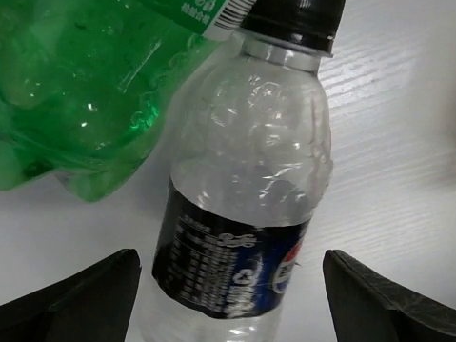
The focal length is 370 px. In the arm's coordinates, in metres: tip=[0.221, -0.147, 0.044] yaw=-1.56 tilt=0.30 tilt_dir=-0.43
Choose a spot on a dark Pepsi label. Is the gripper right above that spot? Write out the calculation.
Dark Pepsi label: at (226, 268)
Where the gripper would land: (229, 256)
Gap right in the image: about -0.003 m
Gap up in the image: about 0.014 m, ignoring height (the point only appears below the landing spot because of the viewpoint)
Image right, in the arm's axes = (cos(yaw), sin(yaw)) = (cos(-1.56), sin(-1.56)) = (0.011, -1.000)
Image up, in the arm's axes = (-sin(yaw), cos(yaw)) = (1.000, 0.011)
Move = gap right * image right + gap up * image up = -0.003 * (0.011, -1.000) + 0.014 * (1.000, 0.011) = (0.014, 0.003) m
Goal = tip + move = (0.221, -0.147) + (0.014, 0.003) = (0.235, -0.144) m
Length of the move = sqrt(0.014^2 + 0.003^2) = 0.014 m
Lined up (within 0.02 m)? 0.014 < 0.02, so yes
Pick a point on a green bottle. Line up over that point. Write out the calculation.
Green bottle: at (61, 74)
Where the gripper would land: (229, 256)
Gap right in the image: about -0.039 m
Gap up in the image: about 0.076 m
Image right, in the arm's axes = (cos(yaw), sin(yaw)) = (cos(-1.56), sin(-1.56)) = (0.011, -1.000)
Image up, in the arm's axes = (-sin(yaw), cos(yaw)) = (1.000, 0.011)
Move = gap right * image right + gap up * image up = -0.039 * (0.011, -1.000) + 0.076 * (1.000, 0.011) = (0.076, 0.040) m
Goal = tip + move = (0.221, -0.147) + (0.076, 0.040) = (0.297, -0.107) m
Length of the move = sqrt(0.076^2 + 0.040^2) = 0.086 m
Lined up before the move (within 0.02 m)? 0.086 >= 0.02, so no
